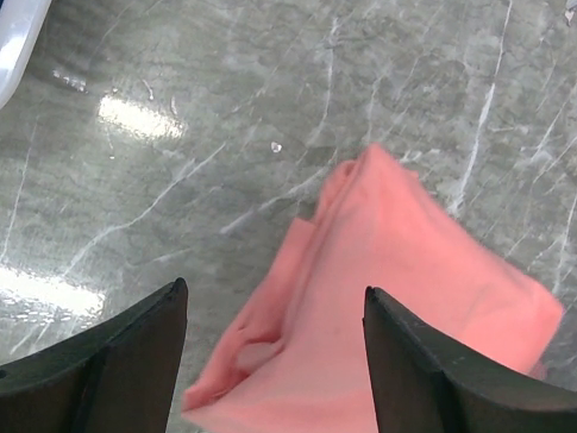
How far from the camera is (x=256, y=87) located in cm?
30.4

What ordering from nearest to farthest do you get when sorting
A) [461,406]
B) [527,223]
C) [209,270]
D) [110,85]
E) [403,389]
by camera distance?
[461,406] < [403,389] < [110,85] < [209,270] < [527,223]

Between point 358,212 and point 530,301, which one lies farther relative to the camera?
point 530,301

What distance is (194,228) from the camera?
30.5cm

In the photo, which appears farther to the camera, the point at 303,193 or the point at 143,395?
the point at 303,193

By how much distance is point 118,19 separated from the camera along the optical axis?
0.28 m

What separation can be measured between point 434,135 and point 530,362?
21.1 centimetres

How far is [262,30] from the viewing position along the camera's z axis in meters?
0.30

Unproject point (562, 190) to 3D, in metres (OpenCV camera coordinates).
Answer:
(0.224, -0.021, 0.378)

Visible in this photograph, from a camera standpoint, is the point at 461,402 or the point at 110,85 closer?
the point at 461,402

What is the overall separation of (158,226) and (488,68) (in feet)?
0.86

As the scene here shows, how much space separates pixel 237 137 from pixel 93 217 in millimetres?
103

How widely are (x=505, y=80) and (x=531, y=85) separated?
2.4 cm

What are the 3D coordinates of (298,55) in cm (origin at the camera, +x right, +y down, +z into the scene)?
(0.6, -10.5, 30.9)

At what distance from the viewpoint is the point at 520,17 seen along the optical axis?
0.35 m

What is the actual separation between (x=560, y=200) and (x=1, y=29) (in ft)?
1.29

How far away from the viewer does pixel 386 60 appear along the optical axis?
0.33m

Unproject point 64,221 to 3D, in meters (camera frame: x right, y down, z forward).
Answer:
(-0.136, 0.003, 0.284)

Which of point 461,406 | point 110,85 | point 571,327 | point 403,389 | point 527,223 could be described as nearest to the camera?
point 461,406

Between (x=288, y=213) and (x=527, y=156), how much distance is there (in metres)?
0.20

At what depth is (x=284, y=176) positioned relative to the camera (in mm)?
316

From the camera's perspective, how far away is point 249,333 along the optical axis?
319 mm

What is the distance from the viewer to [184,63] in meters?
0.29
